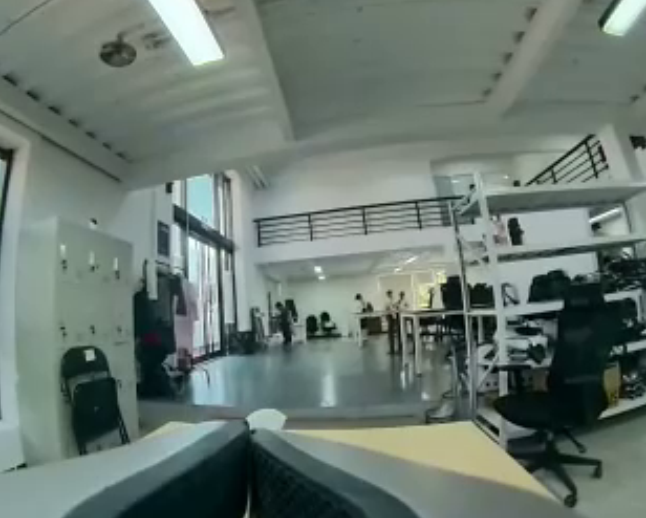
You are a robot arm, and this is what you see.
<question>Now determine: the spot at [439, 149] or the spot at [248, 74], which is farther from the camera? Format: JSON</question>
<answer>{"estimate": "spot at [439, 149]"}</answer>
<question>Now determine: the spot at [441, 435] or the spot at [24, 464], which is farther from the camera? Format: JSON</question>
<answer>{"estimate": "spot at [24, 464]"}</answer>
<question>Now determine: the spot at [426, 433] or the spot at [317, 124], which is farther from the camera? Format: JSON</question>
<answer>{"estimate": "spot at [317, 124]"}</answer>
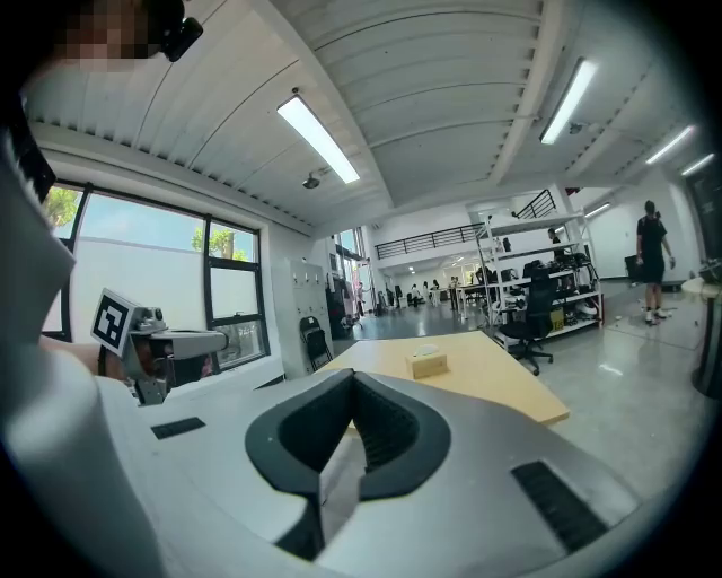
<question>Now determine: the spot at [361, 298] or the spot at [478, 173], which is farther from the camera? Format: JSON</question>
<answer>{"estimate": "spot at [361, 298]"}</answer>
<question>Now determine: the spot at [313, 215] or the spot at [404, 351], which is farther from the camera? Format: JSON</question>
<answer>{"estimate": "spot at [313, 215]"}</answer>
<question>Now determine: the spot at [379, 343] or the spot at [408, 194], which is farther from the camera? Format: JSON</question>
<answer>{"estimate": "spot at [408, 194]"}</answer>
